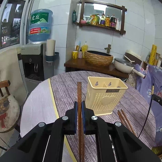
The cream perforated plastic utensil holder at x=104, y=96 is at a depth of 24 cm.
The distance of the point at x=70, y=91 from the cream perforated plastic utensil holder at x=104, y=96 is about 23 cm.
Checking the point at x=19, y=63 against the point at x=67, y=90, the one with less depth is the point at x=67, y=90.
